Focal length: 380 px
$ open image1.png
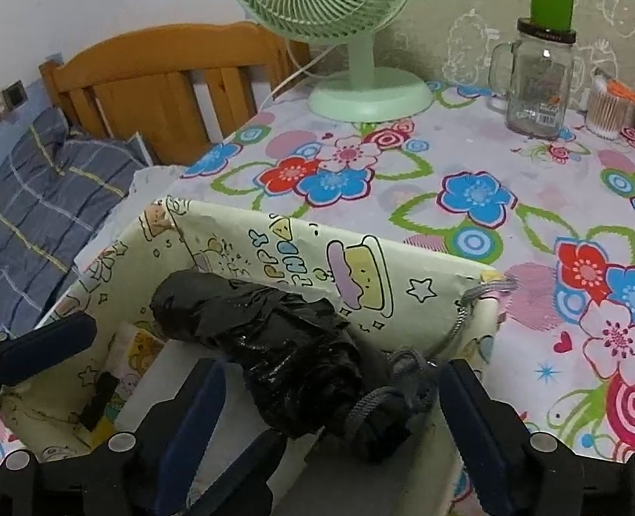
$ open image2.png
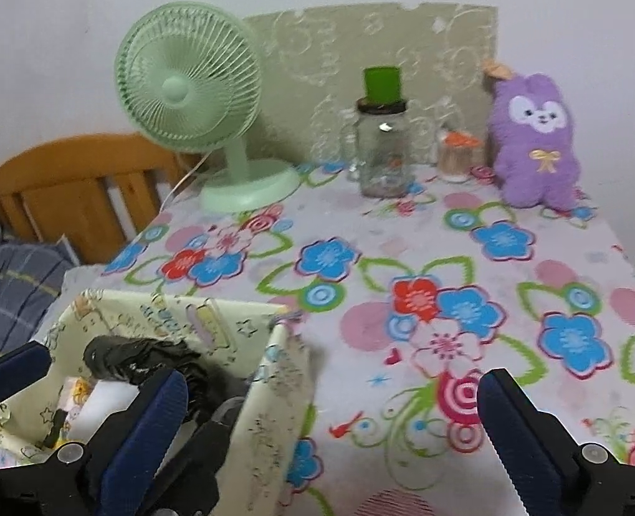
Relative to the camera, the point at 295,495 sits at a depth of 23.3 cm.
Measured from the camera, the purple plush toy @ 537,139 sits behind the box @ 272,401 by 25.7 cm.
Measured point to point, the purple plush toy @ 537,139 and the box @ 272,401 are 49.3 cm apart.
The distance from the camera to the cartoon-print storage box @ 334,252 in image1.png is 18.1 cm.
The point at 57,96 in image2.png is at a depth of 72.2 cm.
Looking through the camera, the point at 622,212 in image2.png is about 58.9 cm away.
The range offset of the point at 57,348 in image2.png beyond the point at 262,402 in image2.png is 5.9 cm.
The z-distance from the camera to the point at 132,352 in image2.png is 22.3 cm.
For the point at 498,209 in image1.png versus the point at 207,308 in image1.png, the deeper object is the point at 498,209 in image1.png.
